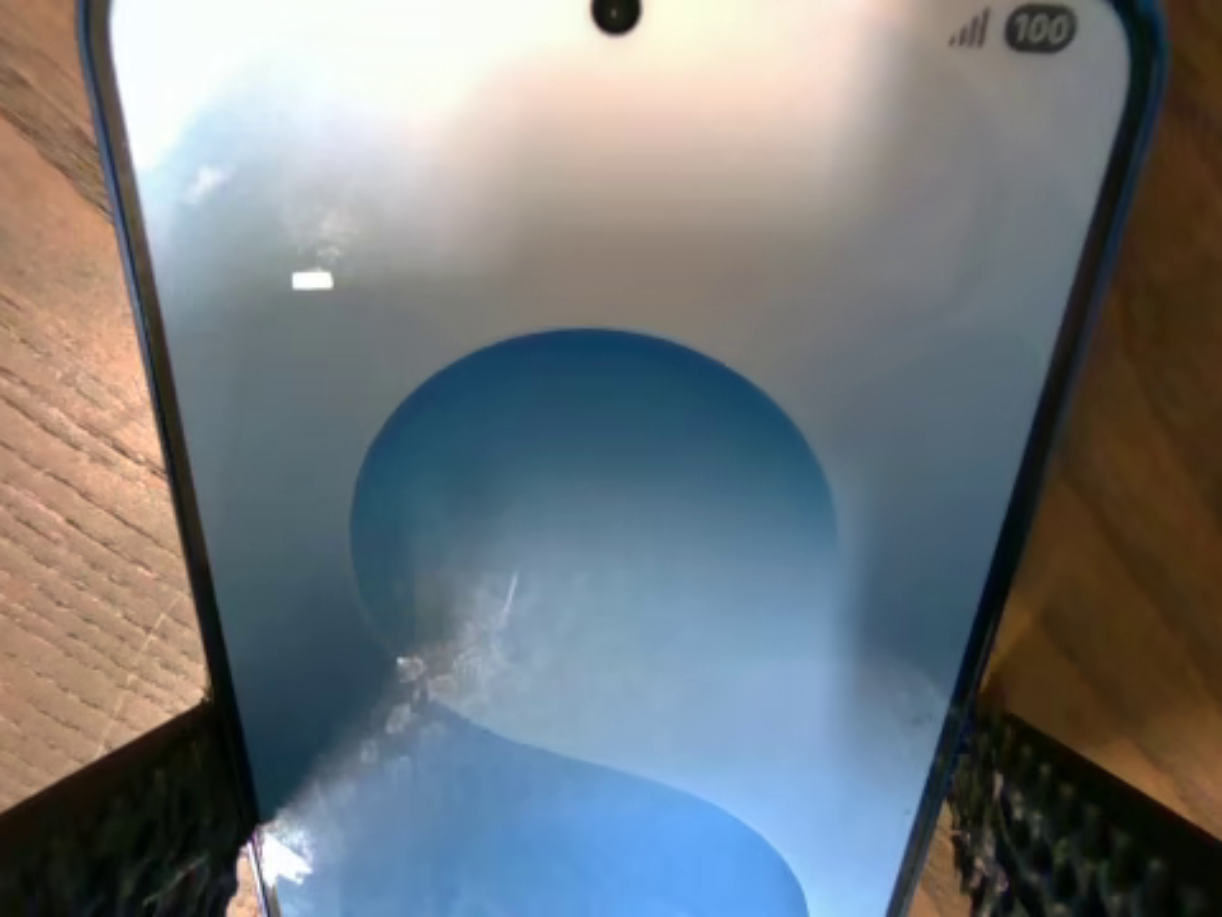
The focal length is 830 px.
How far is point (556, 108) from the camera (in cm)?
6.0
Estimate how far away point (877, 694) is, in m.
0.08
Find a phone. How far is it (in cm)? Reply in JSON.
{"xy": [617, 276], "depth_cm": 6.6}
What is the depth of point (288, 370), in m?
0.07
